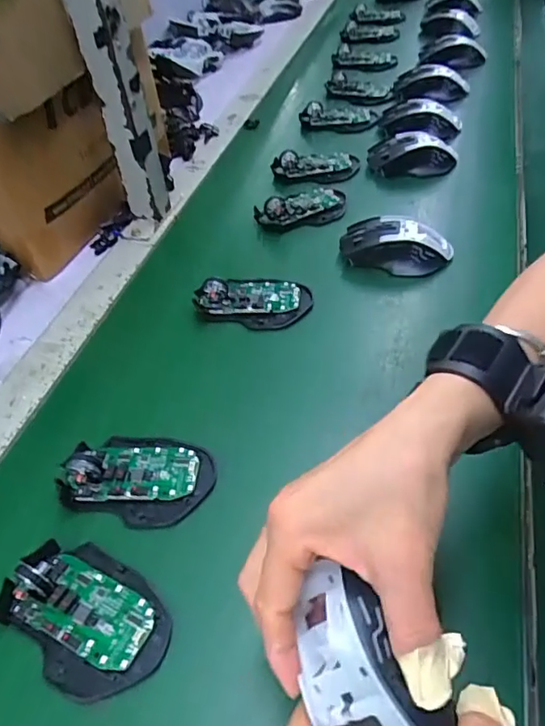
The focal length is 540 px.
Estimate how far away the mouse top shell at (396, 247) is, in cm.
57.0
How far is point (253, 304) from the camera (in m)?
0.527
